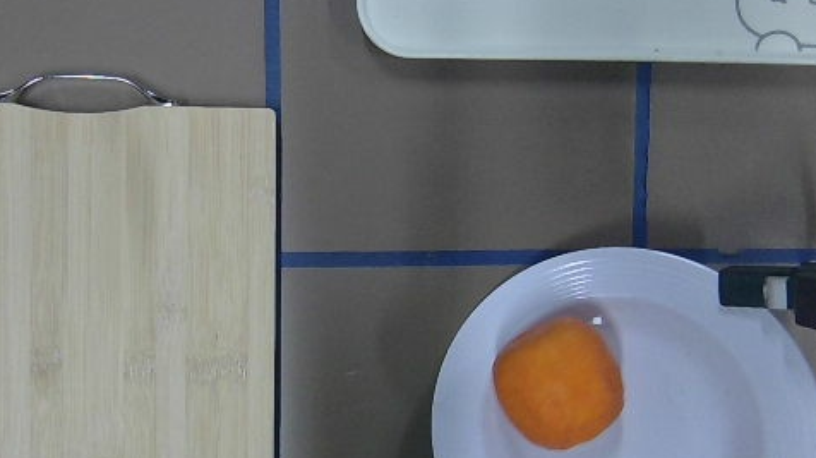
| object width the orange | 8 cm |
